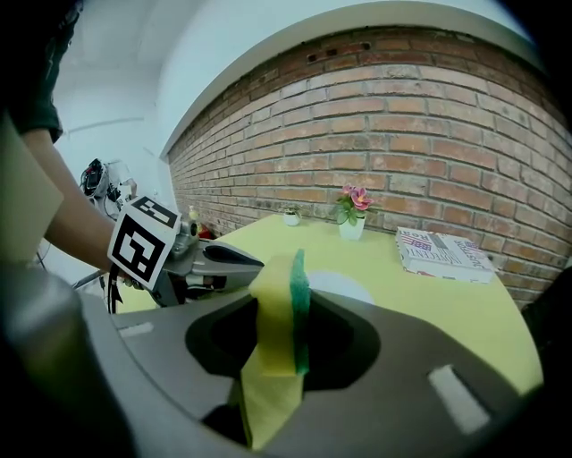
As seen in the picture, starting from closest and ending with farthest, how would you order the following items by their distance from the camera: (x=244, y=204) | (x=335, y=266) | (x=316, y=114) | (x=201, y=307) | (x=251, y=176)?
1. (x=201, y=307)
2. (x=335, y=266)
3. (x=316, y=114)
4. (x=251, y=176)
5. (x=244, y=204)

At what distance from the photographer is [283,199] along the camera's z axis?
22.39 inches

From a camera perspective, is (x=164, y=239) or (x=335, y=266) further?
(x=335, y=266)

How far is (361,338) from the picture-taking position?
4.3 centimetres

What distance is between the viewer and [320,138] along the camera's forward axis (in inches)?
15.68

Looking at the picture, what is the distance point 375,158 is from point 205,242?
18.51 inches

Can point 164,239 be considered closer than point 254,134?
Yes

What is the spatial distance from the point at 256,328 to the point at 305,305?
3.9cm

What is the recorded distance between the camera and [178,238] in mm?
159

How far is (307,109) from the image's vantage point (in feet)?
1.255

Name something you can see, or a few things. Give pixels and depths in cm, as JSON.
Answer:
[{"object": "sponge", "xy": [283, 312], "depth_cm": 7.8}, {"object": "plate", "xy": [347, 287], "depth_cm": 19.8}]

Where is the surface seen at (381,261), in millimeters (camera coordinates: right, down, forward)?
(207, 82, 256)

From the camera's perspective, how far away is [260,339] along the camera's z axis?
8.0 cm

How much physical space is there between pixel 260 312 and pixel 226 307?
0.085 ft

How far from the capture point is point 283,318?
3.04 inches

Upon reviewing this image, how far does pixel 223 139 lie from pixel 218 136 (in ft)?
0.231

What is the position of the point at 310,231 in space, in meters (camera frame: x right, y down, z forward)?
(0.075, 0.021, 0.428)

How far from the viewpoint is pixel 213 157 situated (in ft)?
2.565
